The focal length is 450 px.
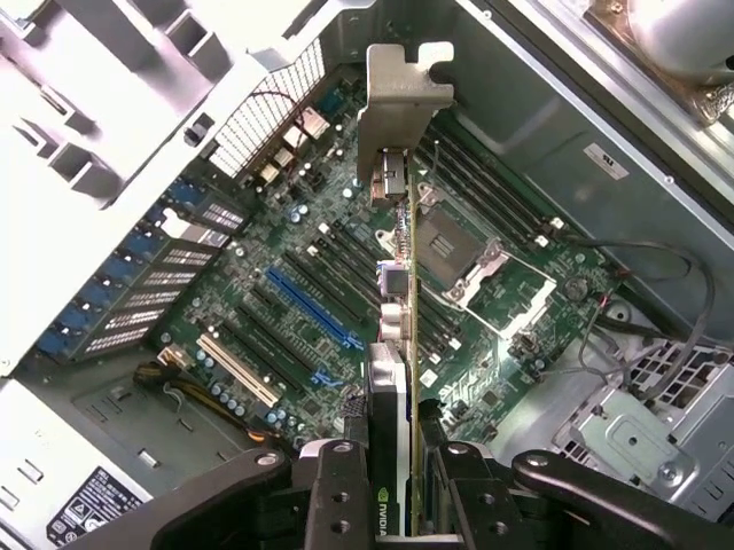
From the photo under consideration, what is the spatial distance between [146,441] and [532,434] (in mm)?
323

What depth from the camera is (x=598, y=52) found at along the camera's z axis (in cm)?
42.6

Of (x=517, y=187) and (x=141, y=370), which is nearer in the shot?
(x=141, y=370)

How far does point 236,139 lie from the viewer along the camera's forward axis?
0.313 metres

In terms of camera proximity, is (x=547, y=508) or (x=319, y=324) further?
(x=319, y=324)

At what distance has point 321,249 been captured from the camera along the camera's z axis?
39.2 centimetres

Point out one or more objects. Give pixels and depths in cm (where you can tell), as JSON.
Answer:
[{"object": "bare processor socket", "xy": [453, 246], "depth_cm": 39.6}, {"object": "gpu", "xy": [396, 344]}, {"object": "motherboard", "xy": [287, 264], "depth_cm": 39.5}]

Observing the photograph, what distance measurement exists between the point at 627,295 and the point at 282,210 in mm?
324

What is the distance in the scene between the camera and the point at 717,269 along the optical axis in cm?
29.1

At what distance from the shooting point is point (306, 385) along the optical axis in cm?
39.6

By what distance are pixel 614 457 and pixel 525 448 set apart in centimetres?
10.1

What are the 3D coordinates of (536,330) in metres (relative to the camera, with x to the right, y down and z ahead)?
(0.151, 0.044, 0.399)

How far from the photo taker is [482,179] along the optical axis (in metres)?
0.395

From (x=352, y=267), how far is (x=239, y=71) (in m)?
0.190

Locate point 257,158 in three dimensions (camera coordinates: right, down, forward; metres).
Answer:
(-0.088, -0.099, 0.366)

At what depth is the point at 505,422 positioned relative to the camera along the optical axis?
402 millimetres

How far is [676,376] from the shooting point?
32.5 cm
